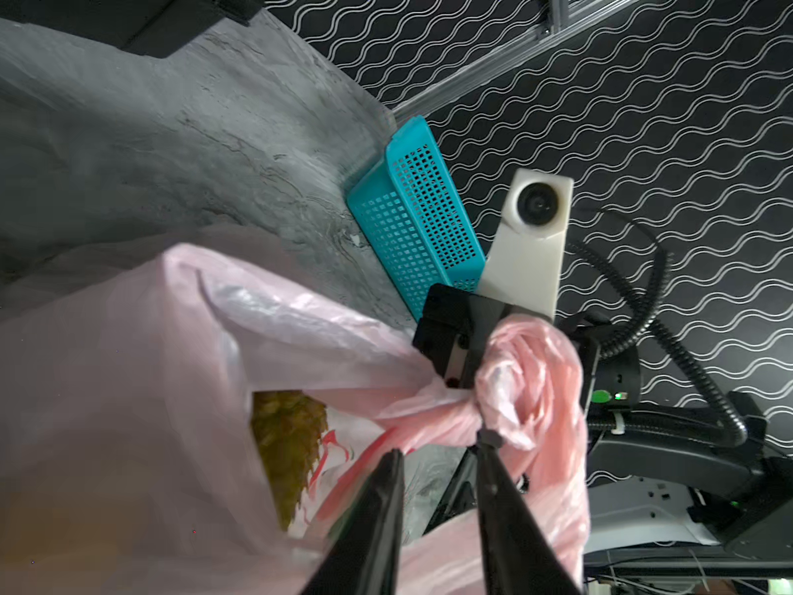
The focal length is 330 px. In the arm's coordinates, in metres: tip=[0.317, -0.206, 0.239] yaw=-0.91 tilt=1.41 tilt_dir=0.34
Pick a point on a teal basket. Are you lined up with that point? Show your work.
Teal basket: at (405, 203)
Spot straight below the gripper: (50, 529)
Error right in the picture ≈ 0.119 m
Error up in the picture ≈ 0.346 m
Picture right, in the arm's axes = (cos(yaw), sin(yaw)) = (cos(-0.91), sin(-0.91)) = (0.614, -0.790)
Picture up, in the arm's axes = (-sin(yaw), cos(yaw)) = (0.790, 0.614)
Move = error right × picture right + error up × picture up = 0.119 × (0.614, -0.790) + 0.346 × (0.790, 0.614) = (0.346, 0.118) m
New position = tip + move = (0.317, -0.206) + (0.346, 0.118) = (0.663, -0.088) m
Distance to move = √(0.346² + 0.118²) = 0.366 m
Lined up (within 0.02 m)? 0.366 ≥ 0.02, so no
